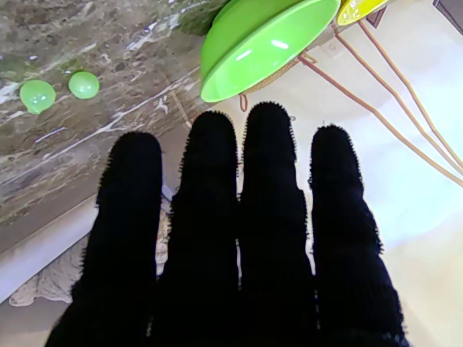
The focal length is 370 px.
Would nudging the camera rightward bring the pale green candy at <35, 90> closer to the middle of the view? no
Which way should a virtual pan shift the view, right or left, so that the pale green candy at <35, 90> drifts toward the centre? left
